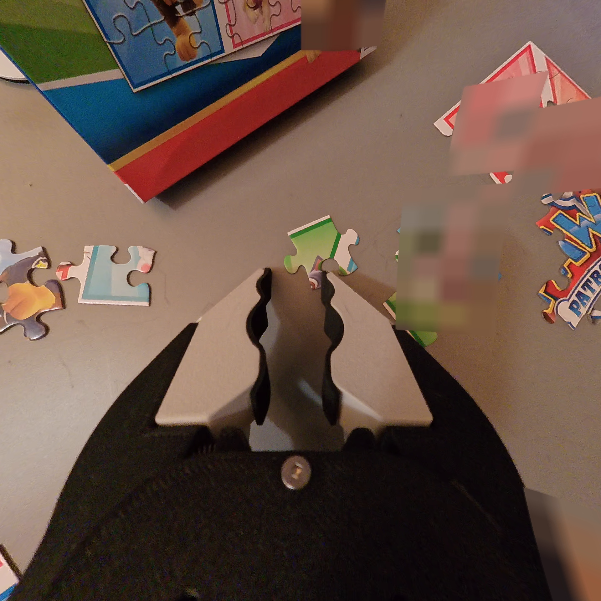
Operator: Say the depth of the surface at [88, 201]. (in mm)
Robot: Roughly 149 mm.
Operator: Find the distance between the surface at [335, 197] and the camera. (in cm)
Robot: It's roughly 16.6 cm from the lens.
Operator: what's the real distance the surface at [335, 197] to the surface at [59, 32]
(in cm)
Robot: approx 13.3 cm
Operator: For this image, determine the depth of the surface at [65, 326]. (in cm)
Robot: Estimated at 13.9 cm.
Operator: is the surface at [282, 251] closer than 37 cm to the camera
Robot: yes
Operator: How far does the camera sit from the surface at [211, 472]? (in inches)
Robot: About 2.0 in.
